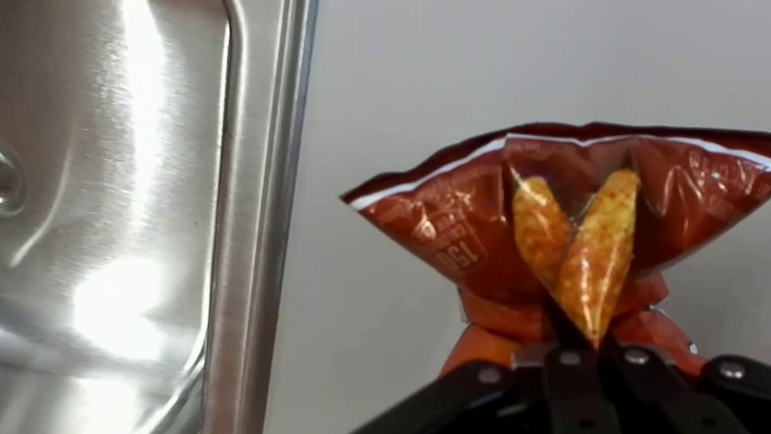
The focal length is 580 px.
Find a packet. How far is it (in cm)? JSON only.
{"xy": [549, 210], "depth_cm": 14.1}
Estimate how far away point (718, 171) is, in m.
0.14
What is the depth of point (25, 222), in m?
0.41
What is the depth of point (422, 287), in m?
0.31
